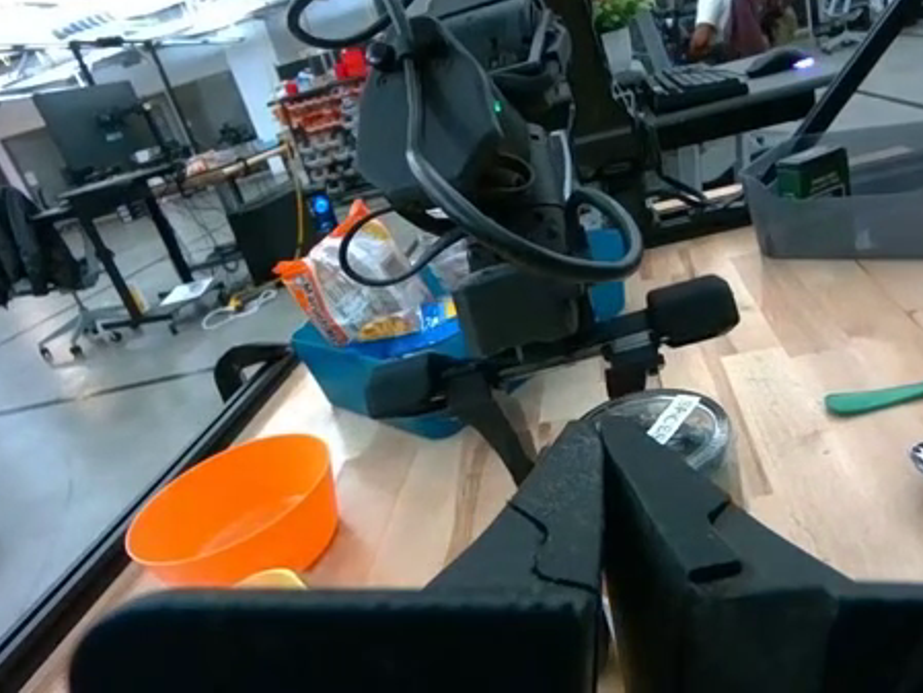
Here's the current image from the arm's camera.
(1) How big is the sideways gap from the hand to the orange bowl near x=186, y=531, and which way? Give it in m.
Solution: Left by 0.226 m.
(2) How far forward is the orange bowl, measured from the fingertips along where the gripper points? Give it in m.
Solution: 0.245 m.
(3) image from the wrist: is it up or down to get on the orange bowl
Solution: Down.
